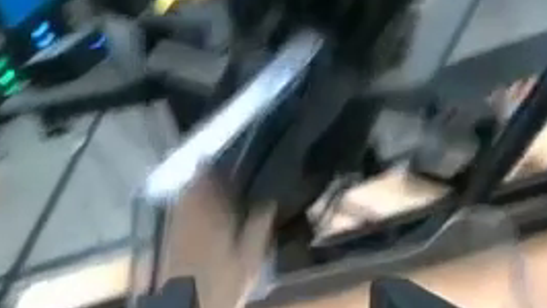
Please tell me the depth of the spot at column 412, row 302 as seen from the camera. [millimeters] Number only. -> 94
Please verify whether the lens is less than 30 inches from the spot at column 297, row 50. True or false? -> True
